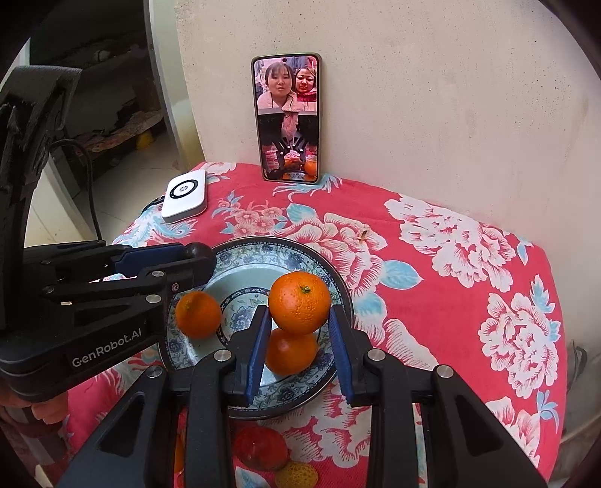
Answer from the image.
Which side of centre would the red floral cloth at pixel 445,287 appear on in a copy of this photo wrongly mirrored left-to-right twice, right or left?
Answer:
Right
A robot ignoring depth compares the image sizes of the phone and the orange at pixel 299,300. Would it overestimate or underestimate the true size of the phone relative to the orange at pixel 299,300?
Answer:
Underestimate
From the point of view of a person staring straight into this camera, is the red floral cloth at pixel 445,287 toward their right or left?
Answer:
Left
